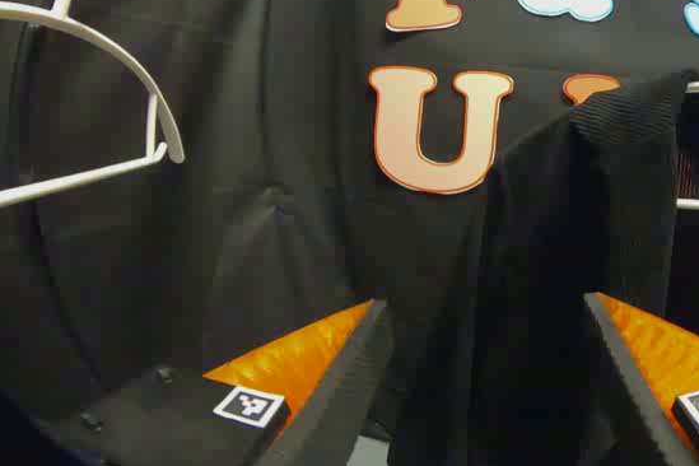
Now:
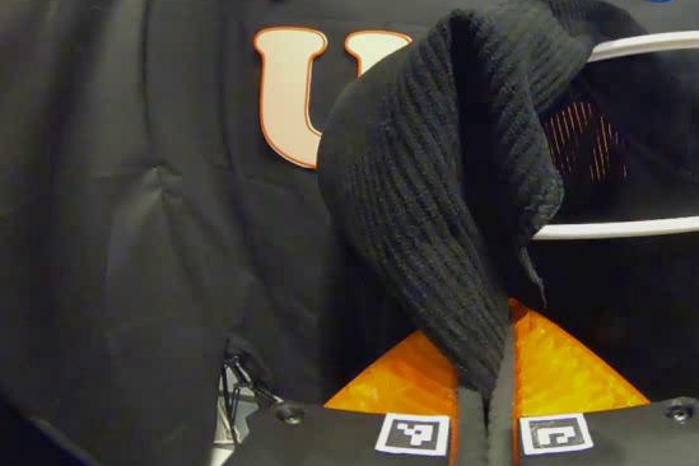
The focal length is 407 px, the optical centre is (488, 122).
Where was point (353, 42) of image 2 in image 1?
[460, 81]
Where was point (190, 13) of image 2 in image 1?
[303, 49]
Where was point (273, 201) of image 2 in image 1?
[381, 221]
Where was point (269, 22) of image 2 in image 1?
[382, 61]
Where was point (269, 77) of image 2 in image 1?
[382, 110]
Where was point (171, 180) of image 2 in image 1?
[284, 198]
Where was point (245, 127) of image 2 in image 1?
[357, 155]
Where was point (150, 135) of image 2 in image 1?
[266, 157]
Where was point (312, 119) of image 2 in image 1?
[423, 148]
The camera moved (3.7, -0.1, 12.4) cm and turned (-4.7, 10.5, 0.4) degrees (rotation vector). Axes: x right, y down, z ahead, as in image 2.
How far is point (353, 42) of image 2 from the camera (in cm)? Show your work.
Same point in image 1: (460, 81)
Lens distortion: too large to triangulate
Depth ≈ 77.4 cm
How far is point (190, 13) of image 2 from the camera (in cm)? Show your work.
Same point in image 1: (303, 49)
Lens distortion: too large to triangulate
Depth ≈ 72.9 cm
